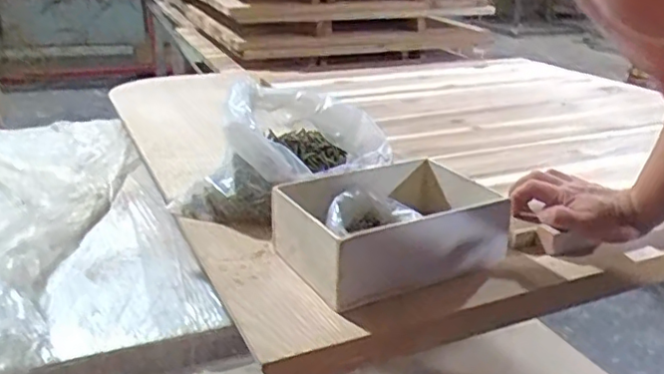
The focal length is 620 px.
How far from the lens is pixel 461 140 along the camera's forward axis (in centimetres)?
95.7

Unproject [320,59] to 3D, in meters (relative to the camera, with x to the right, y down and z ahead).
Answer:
(-0.029, -0.318, 1.554)

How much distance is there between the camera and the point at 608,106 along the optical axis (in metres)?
1.149

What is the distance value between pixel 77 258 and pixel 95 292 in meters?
0.099

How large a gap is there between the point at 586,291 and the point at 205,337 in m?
0.371

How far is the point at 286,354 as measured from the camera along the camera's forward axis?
47.6cm

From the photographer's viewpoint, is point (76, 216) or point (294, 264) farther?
point (76, 216)

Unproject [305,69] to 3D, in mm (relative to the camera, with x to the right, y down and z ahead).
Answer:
(-63, -282, 1495)

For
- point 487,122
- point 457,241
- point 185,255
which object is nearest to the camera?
point 457,241

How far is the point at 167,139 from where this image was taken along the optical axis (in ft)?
3.155

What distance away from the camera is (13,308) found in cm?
58.2

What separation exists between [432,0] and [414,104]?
1.641 ft

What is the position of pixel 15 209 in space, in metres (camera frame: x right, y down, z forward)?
(-0.379, 0.027, 0.749)

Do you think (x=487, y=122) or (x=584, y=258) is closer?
(x=584, y=258)

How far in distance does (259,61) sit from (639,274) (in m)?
1.025

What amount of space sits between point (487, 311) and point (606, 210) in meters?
0.167

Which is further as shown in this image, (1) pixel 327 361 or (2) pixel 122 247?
(2) pixel 122 247

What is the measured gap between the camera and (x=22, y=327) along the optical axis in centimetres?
57.6

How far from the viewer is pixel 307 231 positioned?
21.84 inches

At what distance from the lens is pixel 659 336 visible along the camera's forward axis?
5.938ft

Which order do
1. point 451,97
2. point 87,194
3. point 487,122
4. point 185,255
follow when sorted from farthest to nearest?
point 451,97, point 487,122, point 87,194, point 185,255

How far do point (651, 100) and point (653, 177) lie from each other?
0.627 meters

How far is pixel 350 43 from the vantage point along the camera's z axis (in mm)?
1619
